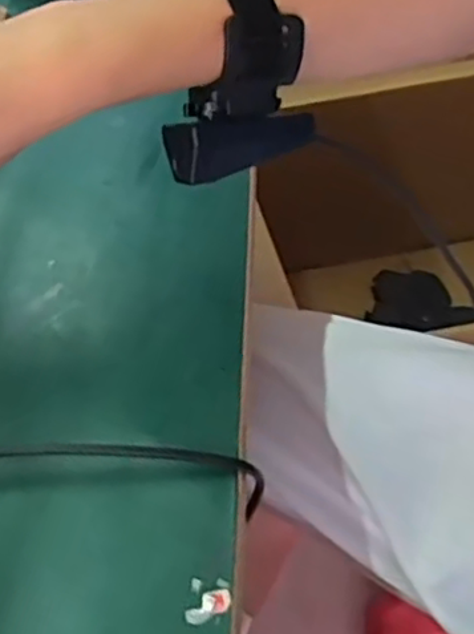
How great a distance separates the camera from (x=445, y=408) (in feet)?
1.640

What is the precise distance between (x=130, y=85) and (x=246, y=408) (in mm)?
276

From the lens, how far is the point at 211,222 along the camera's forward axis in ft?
1.430

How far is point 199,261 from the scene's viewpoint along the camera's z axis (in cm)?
42.4

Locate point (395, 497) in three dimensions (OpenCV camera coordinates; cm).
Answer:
(8.6, 9.8, 49.0)

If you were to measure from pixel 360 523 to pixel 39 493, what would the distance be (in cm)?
25.2

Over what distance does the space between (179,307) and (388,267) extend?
0.963m

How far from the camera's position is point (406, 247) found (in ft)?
4.529

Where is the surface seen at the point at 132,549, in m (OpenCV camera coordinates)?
(-0.047, 0.095, 0.342)

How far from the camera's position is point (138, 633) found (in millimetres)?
327

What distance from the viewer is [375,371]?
20.18 inches

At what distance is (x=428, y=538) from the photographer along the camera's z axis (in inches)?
19.26

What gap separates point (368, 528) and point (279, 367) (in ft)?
0.365

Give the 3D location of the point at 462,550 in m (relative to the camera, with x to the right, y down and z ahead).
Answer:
(0.120, 0.123, 0.486)

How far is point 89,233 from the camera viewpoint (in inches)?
17.06

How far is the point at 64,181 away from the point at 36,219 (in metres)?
0.037

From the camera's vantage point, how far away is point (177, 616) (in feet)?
1.086
